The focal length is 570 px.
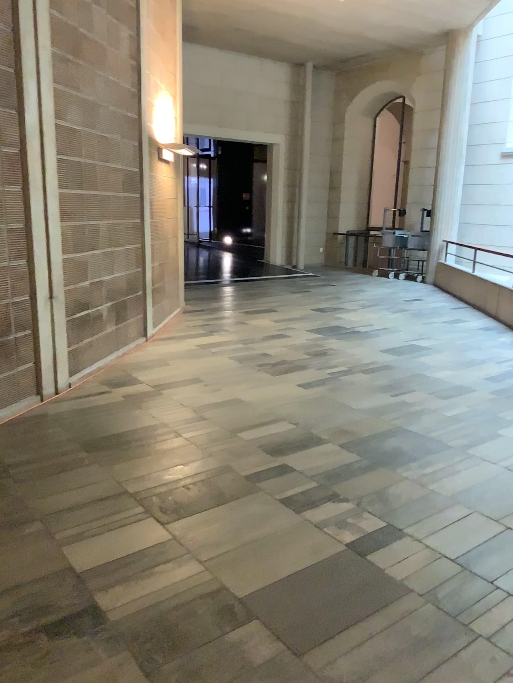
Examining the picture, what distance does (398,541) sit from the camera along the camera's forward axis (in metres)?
2.61

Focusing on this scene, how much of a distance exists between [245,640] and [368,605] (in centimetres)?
51

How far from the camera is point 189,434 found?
376cm

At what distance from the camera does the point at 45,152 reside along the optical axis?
13.5ft

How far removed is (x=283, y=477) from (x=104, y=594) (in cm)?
125

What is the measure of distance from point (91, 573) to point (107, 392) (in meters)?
2.37

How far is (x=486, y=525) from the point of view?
9.00 feet

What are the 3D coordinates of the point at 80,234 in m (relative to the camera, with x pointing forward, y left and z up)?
(4.72, 1.47, 0.87)

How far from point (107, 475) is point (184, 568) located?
98 centimetres

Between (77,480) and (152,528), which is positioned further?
(77,480)

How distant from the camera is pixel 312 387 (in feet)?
15.8

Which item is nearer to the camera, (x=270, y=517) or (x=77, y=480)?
(x=270, y=517)

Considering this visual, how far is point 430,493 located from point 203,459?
4.29ft

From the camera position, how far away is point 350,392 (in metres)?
4.70

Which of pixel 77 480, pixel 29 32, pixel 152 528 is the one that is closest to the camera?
pixel 152 528

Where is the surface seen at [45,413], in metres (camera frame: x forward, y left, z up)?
(4.11, 1.54, -0.54)

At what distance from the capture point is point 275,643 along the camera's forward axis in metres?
1.99

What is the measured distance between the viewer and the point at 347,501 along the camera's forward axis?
9.69 ft

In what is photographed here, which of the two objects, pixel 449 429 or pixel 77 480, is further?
pixel 449 429

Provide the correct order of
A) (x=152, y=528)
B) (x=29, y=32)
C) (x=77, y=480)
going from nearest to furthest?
(x=152, y=528) → (x=77, y=480) → (x=29, y=32)

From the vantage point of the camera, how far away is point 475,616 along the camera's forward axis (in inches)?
84.3

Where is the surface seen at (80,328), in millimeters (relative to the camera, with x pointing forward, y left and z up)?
(4832, 1508, 96)

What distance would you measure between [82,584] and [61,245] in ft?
9.29
